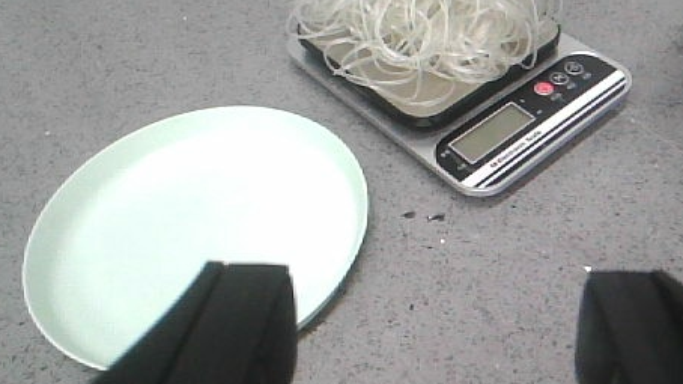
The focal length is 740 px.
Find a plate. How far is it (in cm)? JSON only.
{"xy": [218, 184], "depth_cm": 44.3}
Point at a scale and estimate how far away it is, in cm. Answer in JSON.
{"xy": [489, 133], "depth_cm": 44.0}
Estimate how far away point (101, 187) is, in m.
0.440
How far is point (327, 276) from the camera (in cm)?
38.4
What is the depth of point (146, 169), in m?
0.453
